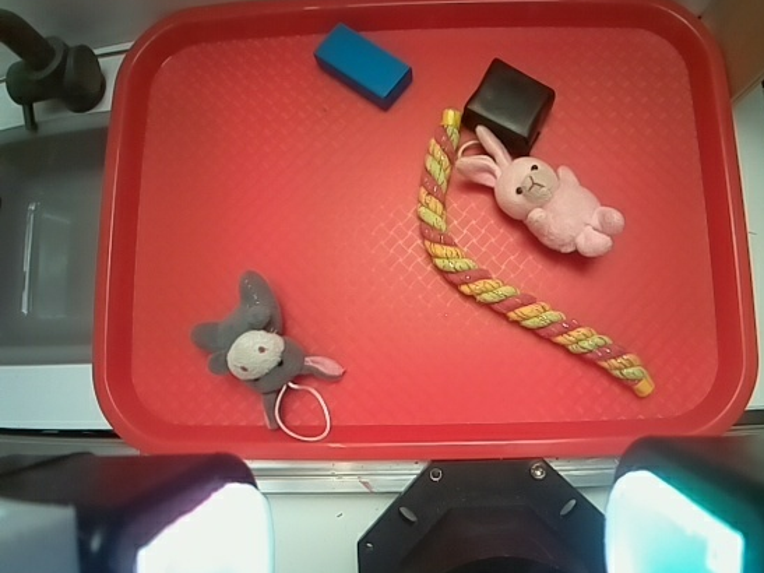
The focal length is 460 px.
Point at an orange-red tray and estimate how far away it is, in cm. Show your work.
Location: (587, 407)
Endpoints: (102, 233), (742, 219)
Size in pixels = √((742 − 102)² + (233 − 219)²) = 640 px
True size ≈ 42.1 cm
Depth = focal length × true size ÷ size in pixels = 460 × 42.1 ÷ 640 = 30.3 cm
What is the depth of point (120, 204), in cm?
30.2
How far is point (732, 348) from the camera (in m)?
0.284
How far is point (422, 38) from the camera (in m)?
0.316
